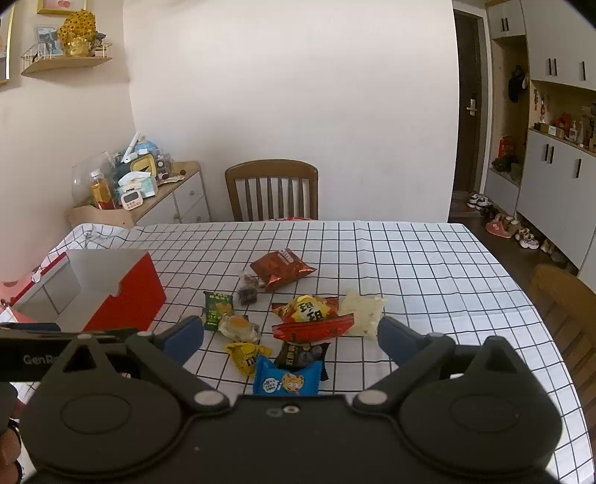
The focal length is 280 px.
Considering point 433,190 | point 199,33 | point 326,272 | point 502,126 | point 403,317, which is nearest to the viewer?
point 403,317

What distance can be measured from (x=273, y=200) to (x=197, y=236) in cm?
68.5

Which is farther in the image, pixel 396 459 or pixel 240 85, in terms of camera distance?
pixel 240 85

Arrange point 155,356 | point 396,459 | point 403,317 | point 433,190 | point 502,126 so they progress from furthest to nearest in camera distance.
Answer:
point 502,126 > point 433,190 > point 403,317 > point 155,356 > point 396,459

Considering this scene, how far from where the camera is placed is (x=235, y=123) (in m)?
1.172

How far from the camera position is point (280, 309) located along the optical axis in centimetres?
41.1

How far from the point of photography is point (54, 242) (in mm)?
736

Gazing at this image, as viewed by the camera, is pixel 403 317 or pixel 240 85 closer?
pixel 403 317

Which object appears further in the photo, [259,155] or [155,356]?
[259,155]

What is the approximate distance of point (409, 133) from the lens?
1.113 m

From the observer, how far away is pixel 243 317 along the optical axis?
0.409 m

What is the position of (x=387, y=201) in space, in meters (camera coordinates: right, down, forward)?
(0.471, -0.259, 1.301)

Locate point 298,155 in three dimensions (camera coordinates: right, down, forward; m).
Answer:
(0.030, -0.452, 1.230)

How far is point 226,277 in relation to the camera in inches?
21.47

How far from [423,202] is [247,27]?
3.937 ft

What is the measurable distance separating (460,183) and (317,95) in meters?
2.414

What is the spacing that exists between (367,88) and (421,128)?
31.0 centimetres

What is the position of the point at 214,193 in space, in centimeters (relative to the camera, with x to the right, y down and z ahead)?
(-40.0, -31.1, 136.5)

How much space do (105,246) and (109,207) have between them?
0.208 meters

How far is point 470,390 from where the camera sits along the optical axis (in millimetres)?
52

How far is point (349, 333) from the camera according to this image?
1.301ft

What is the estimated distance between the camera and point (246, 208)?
1369 mm

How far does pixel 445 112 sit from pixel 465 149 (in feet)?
6.334
